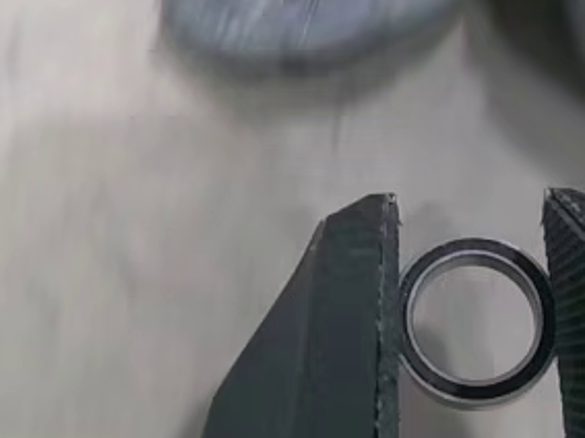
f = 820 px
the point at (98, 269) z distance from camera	153 mm
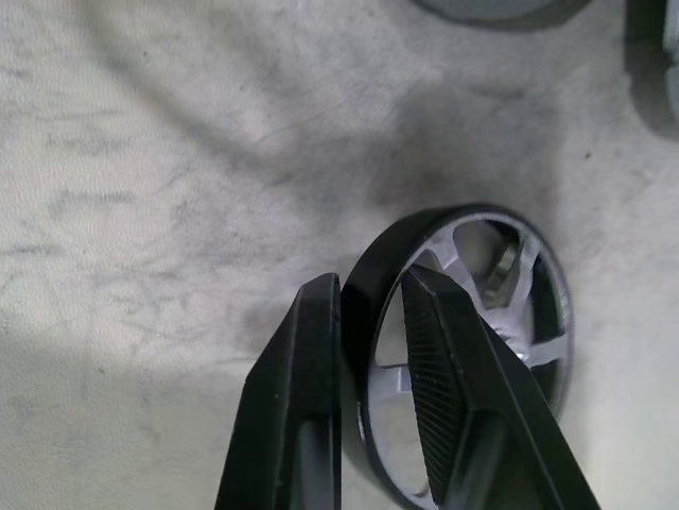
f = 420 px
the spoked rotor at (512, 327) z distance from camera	119 mm
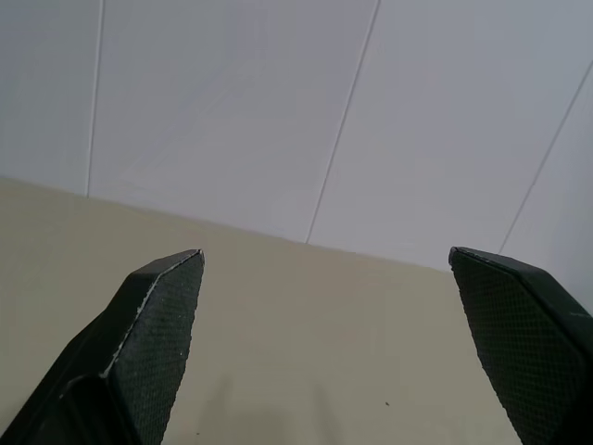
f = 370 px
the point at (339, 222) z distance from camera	694 mm
